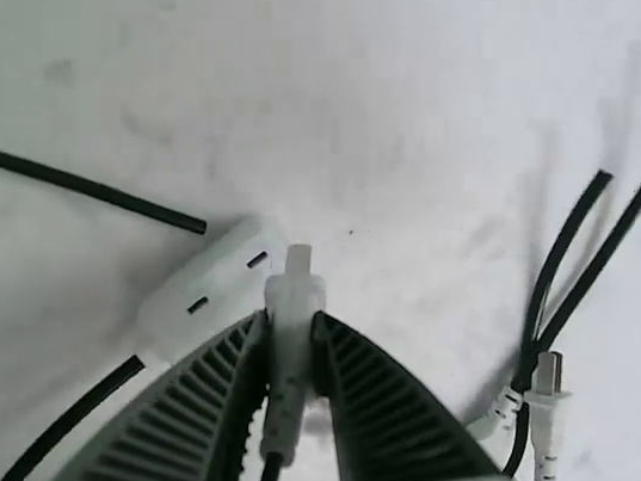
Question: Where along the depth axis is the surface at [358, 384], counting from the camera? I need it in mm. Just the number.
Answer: 102

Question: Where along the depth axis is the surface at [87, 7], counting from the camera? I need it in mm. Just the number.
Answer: 142

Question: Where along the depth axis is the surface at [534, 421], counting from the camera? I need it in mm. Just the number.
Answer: 212

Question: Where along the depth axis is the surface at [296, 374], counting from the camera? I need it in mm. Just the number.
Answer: 115

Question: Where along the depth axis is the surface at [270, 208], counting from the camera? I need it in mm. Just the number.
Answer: 171

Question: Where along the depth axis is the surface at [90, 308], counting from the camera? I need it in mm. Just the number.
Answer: 167

